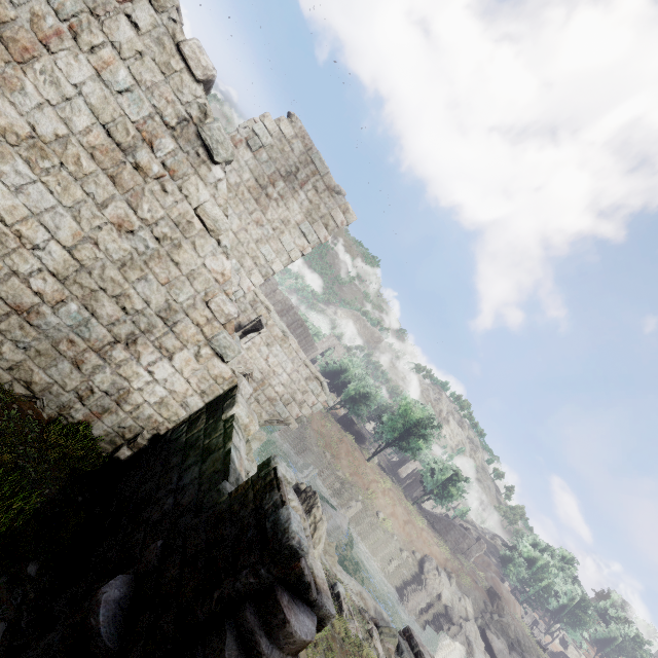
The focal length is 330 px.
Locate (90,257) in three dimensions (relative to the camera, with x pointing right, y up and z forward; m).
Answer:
(-4.59, 1.38, 6.34)

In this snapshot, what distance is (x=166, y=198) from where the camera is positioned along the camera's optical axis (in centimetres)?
650

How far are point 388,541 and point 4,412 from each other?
44.0m

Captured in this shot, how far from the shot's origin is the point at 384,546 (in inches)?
1526

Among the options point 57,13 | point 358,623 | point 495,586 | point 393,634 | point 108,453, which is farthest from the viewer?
point 495,586

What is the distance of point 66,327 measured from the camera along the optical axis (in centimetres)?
653

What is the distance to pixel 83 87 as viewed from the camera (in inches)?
224

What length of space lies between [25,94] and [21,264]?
2845 millimetres

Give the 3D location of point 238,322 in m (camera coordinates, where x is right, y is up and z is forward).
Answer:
(-3.62, 0.27, 13.09)

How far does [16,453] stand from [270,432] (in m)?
28.4

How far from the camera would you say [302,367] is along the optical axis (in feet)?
45.9

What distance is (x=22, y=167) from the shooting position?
5.68 metres

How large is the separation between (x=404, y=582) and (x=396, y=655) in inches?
1104

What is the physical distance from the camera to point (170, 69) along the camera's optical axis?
6.00m

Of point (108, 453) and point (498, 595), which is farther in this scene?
point (498, 595)

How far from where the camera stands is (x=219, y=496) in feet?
15.6

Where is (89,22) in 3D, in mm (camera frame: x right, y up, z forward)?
(-3999, 5134, 5504)

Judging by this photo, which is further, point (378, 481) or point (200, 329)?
point (378, 481)

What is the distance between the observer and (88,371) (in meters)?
6.89

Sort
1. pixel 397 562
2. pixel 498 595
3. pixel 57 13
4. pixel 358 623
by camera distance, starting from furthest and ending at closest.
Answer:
pixel 498 595 > pixel 397 562 > pixel 358 623 > pixel 57 13

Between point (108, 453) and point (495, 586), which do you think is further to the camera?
point (495, 586)

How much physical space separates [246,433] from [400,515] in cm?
4568

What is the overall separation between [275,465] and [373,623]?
49.7ft
